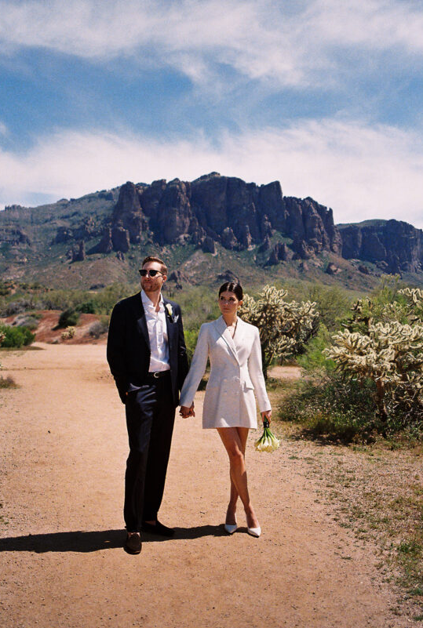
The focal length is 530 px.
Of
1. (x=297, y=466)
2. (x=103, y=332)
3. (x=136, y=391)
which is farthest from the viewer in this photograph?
(x=103, y=332)

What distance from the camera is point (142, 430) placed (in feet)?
13.5

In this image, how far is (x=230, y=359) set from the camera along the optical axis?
4.32 metres

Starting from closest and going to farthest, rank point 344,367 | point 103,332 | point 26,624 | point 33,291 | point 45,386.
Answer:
point 26,624 → point 344,367 → point 45,386 → point 103,332 → point 33,291

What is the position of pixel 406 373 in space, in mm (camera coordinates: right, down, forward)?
(3053, 939, 8141)

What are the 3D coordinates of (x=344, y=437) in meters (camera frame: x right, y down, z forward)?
(2.00, 1.86, 7.75)

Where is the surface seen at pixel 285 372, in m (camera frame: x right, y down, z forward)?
(2.26, 1.79, 15.98)

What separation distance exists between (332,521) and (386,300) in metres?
9.93

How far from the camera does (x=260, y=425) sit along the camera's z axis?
30.0ft

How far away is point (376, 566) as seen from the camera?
388cm

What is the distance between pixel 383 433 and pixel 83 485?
4.48 meters

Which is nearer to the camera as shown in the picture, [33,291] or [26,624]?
[26,624]

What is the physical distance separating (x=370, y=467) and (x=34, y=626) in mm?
4424

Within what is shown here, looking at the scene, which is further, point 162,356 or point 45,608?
point 162,356

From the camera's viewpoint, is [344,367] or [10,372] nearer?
[344,367]

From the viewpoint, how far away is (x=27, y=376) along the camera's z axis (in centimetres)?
1442

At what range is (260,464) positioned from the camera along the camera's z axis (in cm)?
664

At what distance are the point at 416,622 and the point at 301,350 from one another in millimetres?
15535

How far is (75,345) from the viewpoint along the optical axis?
2670 cm

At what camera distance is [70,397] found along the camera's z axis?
11524mm

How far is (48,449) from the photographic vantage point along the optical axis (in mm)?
7154

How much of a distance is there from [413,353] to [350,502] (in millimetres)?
3744

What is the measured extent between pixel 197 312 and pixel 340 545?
22.7 m
